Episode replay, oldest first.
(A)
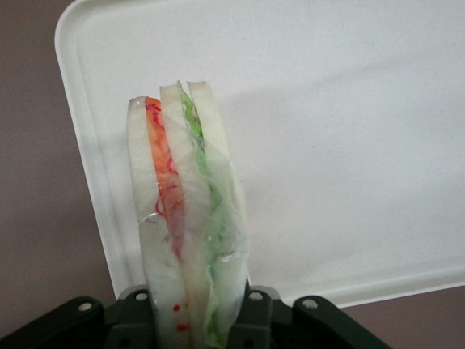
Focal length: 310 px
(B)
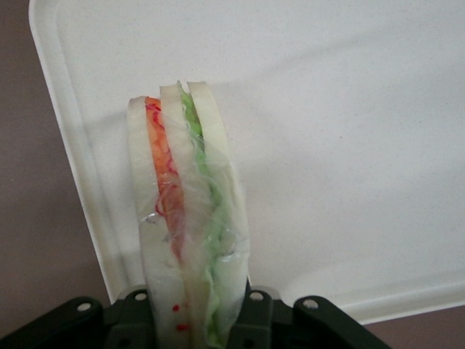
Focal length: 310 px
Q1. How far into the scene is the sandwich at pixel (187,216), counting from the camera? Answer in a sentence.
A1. The depth at the sandwich at pixel (187,216) is 0.131 m.

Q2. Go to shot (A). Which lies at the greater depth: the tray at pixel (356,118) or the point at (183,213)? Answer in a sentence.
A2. As for the tray at pixel (356,118) and the point at (183,213), the farther away is the tray at pixel (356,118).

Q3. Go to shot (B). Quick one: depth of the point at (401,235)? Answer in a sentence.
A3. The camera sees the point at (401,235) at a depth of 0.219 m.

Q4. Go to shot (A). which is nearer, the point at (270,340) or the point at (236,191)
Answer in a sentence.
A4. Of the point at (270,340) and the point at (236,191), nearest the camera position is the point at (270,340).

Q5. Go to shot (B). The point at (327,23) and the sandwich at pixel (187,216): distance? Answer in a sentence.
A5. The Euclidean distance from the point at (327,23) to the sandwich at pixel (187,216) measures 0.151 m.

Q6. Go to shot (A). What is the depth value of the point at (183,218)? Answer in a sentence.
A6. From the lens, the point at (183,218) is about 0.132 m away.

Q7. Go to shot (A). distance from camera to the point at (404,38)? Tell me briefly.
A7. The point at (404,38) is at a depth of 0.234 m.

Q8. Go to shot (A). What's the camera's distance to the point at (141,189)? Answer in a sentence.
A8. The picture puts the point at (141,189) at a depth of 0.140 m.

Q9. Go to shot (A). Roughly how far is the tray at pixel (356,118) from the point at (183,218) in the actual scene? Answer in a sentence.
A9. In the real scene, the tray at pixel (356,118) and the point at (183,218) are separated by 0.171 m, point to point.

